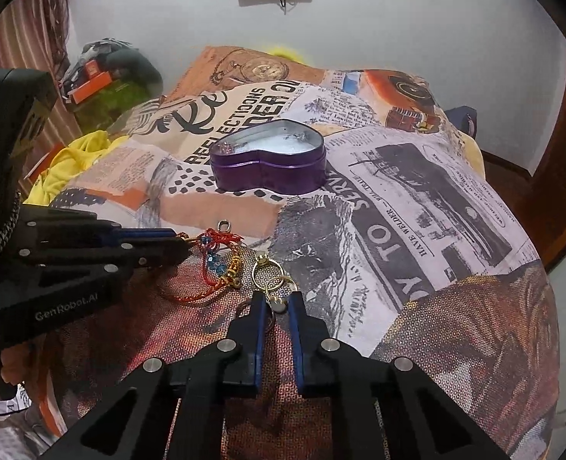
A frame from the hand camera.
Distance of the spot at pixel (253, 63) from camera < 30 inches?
yes
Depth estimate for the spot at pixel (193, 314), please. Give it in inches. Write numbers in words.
five inches
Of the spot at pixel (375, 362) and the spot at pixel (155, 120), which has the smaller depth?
the spot at pixel (375, 362)
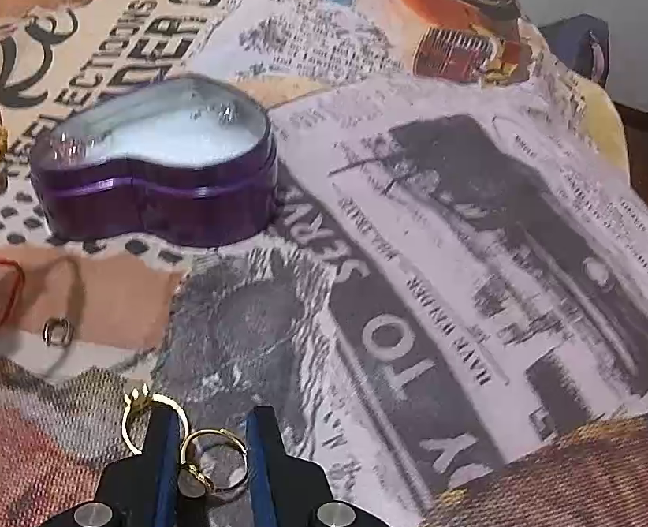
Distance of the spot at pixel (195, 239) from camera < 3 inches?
no
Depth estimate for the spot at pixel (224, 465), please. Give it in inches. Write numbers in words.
five inches
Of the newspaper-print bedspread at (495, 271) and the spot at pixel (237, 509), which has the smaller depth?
the spot at pixel (237, 509)
